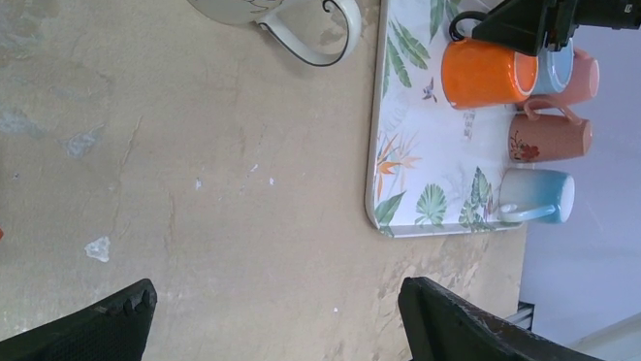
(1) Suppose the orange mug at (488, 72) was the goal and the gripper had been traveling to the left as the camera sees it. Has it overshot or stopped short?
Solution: overshot
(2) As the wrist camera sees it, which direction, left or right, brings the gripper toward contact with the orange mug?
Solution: right
